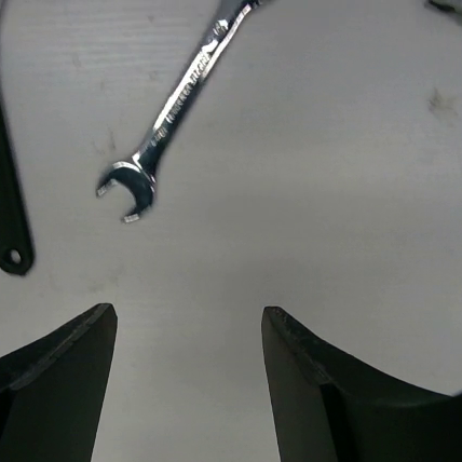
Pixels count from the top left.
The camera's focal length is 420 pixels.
Would the dark tool handle be in the half of this photo touching the neighbouring image if the neighbour went on the right?
Answer:
No
Suppose the dark tool handle gets bumped leftward in the photo. Does that move it toward the centre?
Answer:
No
